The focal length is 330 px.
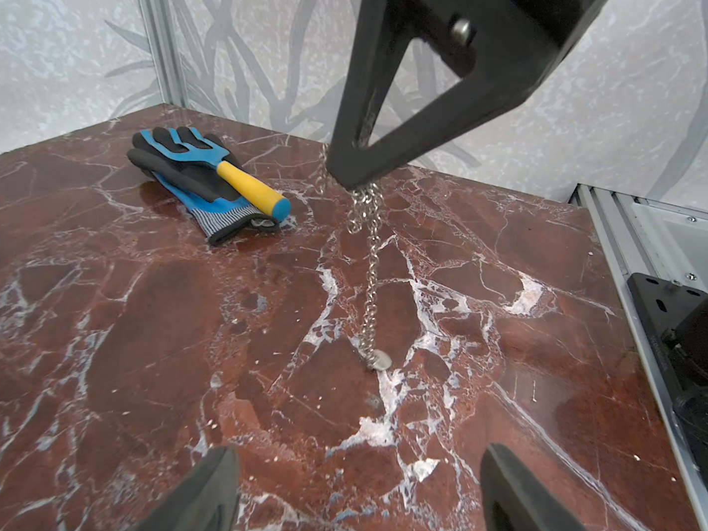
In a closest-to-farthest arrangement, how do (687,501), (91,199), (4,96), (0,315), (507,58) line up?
(507,58), (687,501), (0,315), (91,199), (4,96)

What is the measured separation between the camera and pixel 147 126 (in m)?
0.52

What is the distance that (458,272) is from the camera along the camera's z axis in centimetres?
32.8

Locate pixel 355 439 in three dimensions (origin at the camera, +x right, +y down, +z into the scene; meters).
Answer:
(0.001, 0.098, 0.199)

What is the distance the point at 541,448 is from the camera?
205 millimetres

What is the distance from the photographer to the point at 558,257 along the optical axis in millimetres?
361

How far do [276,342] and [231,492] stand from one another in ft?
0.51

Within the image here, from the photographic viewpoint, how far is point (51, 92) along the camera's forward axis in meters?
0.49

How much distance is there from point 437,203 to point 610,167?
28.0 cm

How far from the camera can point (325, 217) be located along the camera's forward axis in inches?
14.96

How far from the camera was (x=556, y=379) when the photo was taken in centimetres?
24.4

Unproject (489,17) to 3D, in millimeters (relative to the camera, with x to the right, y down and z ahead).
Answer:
(40, -68, 99)

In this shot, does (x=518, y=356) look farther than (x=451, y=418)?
Yes

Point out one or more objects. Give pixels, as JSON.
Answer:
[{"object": "jewelry chain", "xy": [371, 286]}]

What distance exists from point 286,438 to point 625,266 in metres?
0.39

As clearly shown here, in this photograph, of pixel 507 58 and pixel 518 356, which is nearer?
pixel 507 58

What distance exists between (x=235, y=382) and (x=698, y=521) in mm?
280

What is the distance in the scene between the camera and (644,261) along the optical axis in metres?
0.37
